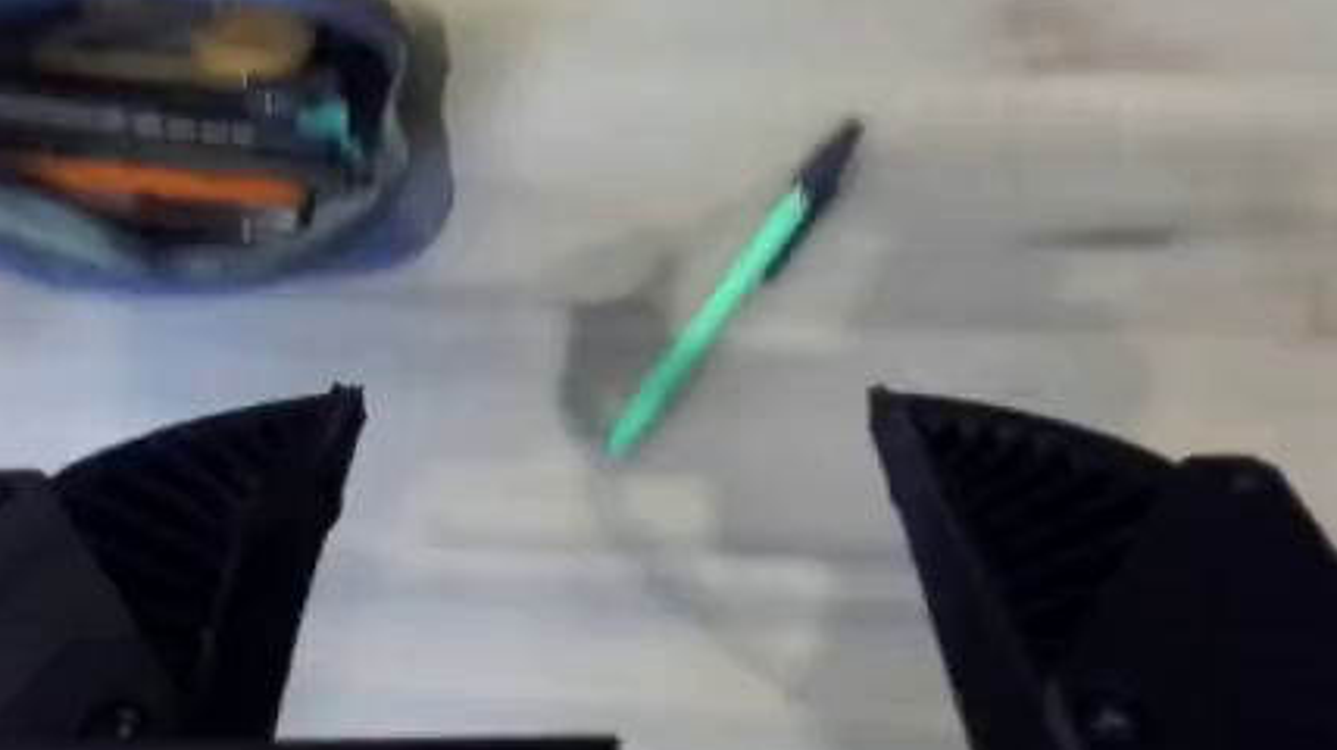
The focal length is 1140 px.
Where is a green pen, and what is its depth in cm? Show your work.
Position in the image: (766, 251)
Edge pixels: (615, 454), (861, 123)
Size in the image = sqrt((861 - 615)**2 + (454 - 123)**2) = 412 px
Physical size ~ 14.5 cm
Distance = focal length * physical size / size in the image = 1140 * 14.5 / 412 = 40.1 cm
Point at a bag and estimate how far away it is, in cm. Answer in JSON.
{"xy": [85, 110], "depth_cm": 39.5}
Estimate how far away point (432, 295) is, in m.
0.42
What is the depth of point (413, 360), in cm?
42.3
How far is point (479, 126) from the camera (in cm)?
41.6
